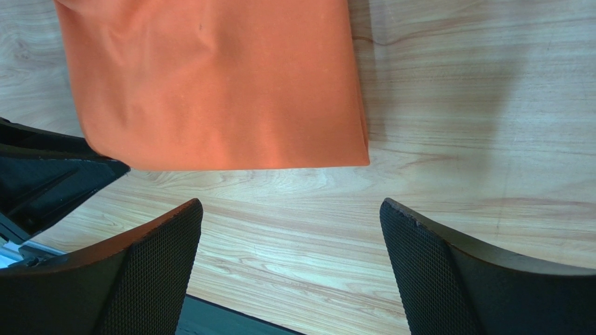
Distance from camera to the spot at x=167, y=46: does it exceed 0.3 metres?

Nope.

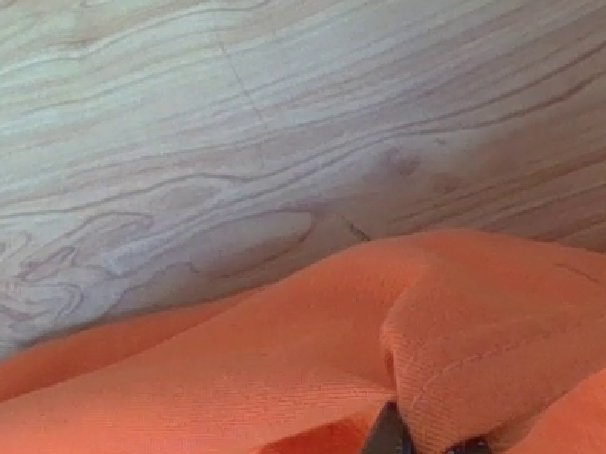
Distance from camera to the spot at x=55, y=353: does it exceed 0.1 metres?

Yep.

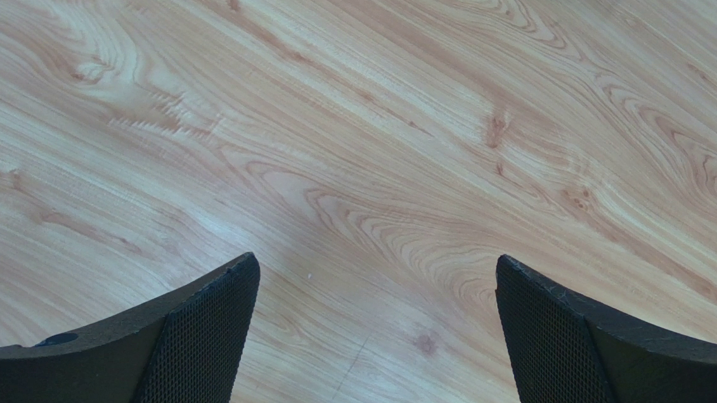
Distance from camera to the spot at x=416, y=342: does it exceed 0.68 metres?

Nope.

